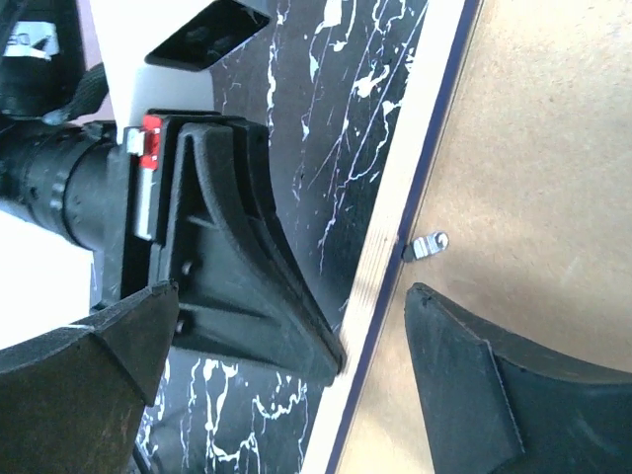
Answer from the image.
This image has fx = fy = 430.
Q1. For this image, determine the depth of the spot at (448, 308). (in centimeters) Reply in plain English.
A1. 11.4 centimeters from the camera.

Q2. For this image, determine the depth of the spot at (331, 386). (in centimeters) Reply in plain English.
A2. 20.6 centimeters from the camera.

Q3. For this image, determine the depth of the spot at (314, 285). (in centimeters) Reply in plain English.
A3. 23.8 centimeters from the camera.

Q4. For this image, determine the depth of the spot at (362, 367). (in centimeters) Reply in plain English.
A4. 19.9 centimeters from the camera.

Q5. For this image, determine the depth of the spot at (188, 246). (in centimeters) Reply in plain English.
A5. 17.5 centimeters from the camera.

